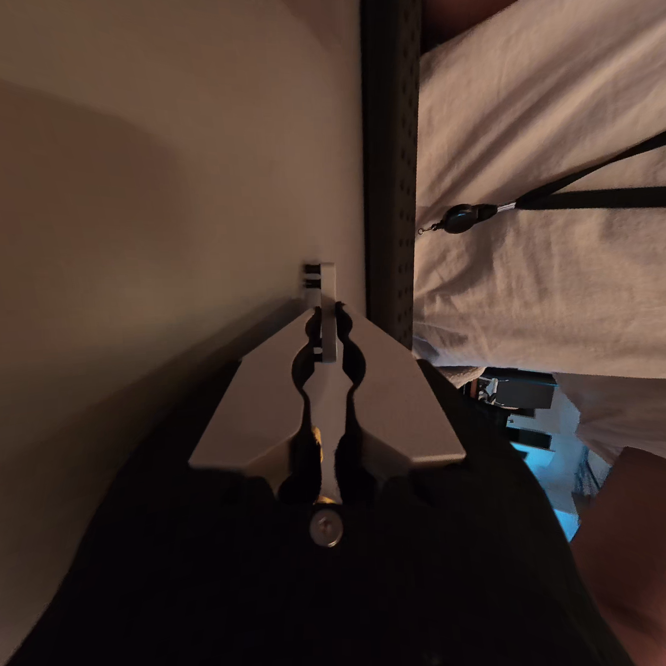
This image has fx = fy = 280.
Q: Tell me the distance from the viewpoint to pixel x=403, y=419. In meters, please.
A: 0.075 meters
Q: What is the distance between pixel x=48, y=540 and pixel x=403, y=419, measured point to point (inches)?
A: 3.5 inches
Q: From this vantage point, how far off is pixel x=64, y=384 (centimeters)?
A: 6.6 centimeters
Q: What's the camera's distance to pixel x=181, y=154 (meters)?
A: 0.086 meters
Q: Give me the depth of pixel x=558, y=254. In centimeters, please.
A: 26.4 centimeters
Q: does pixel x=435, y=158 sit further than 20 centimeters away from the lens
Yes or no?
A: yes
